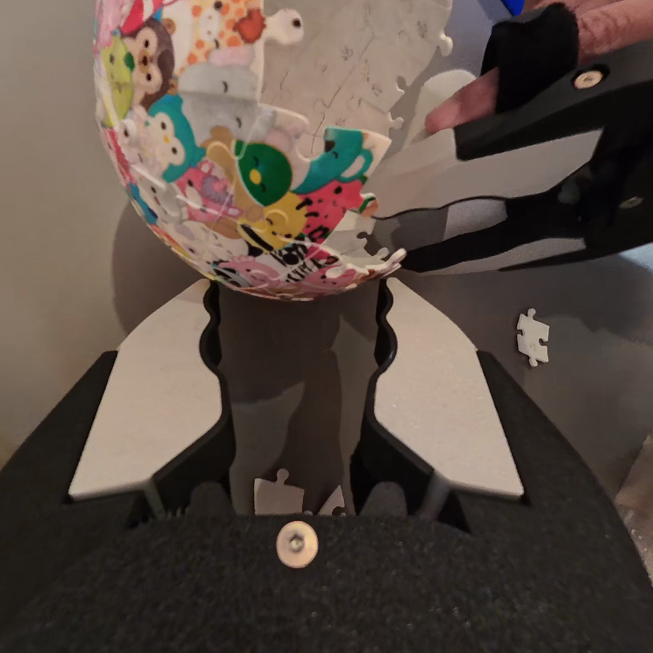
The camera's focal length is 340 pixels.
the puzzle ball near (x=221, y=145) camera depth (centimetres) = 6.8
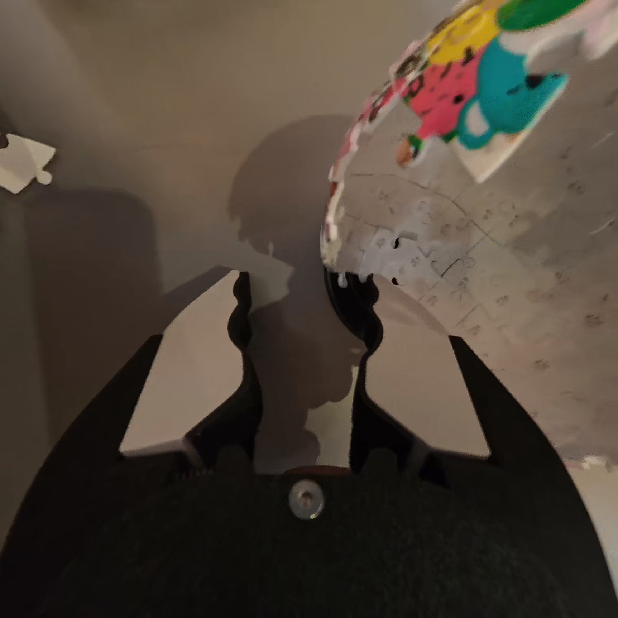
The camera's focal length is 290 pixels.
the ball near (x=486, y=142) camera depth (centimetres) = 4.5
